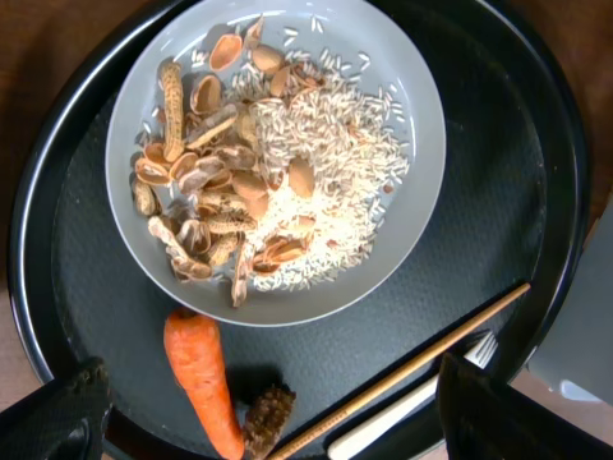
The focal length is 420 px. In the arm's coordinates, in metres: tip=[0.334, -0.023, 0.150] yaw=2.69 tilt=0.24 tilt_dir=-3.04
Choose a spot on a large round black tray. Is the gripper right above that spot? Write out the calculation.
Large round black tray: at (501, 238)
Spot straight below the gripper: (222, 210)
Gap right in the picture ≈ 0.197 m
Gap up in the picture ≈ -0.035 m
Picture right, in the arm's axes = (cos(yaw), sin(yaw)) = (cos(2.69), sin(2.69)) = (-0.900, 0.436)
Picture up, in the arm's axes = (-sin(yaw), cos(yaw)) = (-0.436, -0.900)
Move = gap right × picture right + gap up × picture up = 0.197 × (-0.900, 0.436) + (-0.035) × (-0.436, -0.900) = (-0.162, 0.117) m
New position = tip + move = (0.334, -0.023) + (-0.162, 0.117) = (0.172, 0.094) m
Length of the move = √((-0.162)² + 0.117²) = 0.200 m
Lined up (within 0.02 m)? 0.200 ≥ 0.02, so no
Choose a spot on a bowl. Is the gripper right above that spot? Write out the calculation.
Bowl: at (345, 26)
Spot straight below the gripper: (222, 210)
Gap right in the picture ≈ 0.066 m
Gap up in the picture ≈ 0.094 m
Picture right, in the arm's axes = (cos(yaw), sin(yaw)) = (cos(2.69), sin(2.69)) = (-0.900, 0.436)
Picture up, in the arm's axes = (-sin(yaw), cos(yaw)) = (-0.436, -0.900)
Move = gap right × picture right + gap up × picture up = 0.066 × (-0.900, 0.436) + 0.094 × (-0.436, -0.900) = (-0.100, -0.056) m
New position = tip + move = (0.334, -0.023) + (-0.100, -0.056) = (0.234, -0.079) m
Length of the move = √((-0.100)² + (-0.056)²) = 0.115 m
Lined up (within 0.02 m)? 0.115 ≥ 0.02, so no
